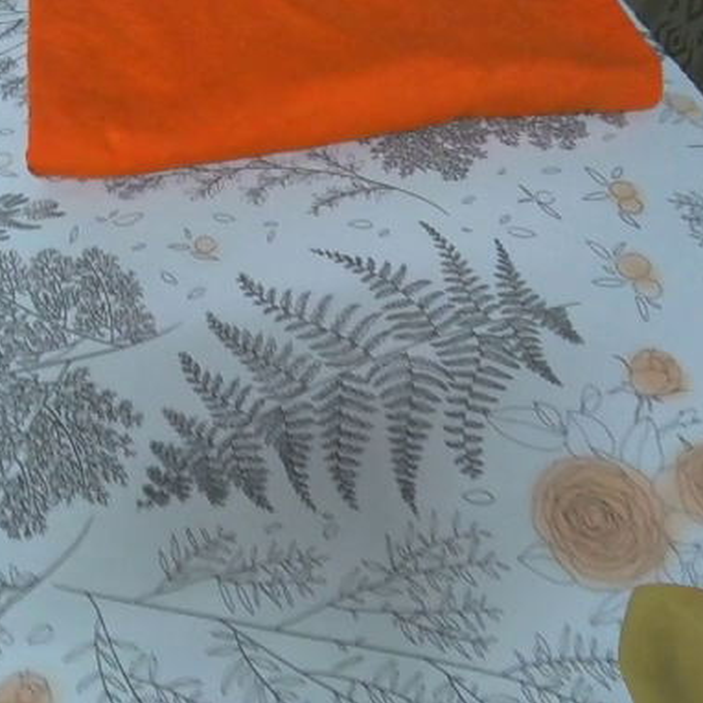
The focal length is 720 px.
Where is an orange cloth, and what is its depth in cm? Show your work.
Position in the image: (201, 34)
Endpoints: (30, 43), (646, 43)
Size in the image = 646 - 30 = 616 px
Physical size ≈ 25.4 cm
Depth = focal length · physical size / size in the image = 720 · 25.4 / 616 = 29.7 cm
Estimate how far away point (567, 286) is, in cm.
25.6
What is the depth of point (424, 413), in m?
0.232
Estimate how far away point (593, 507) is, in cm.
21.5
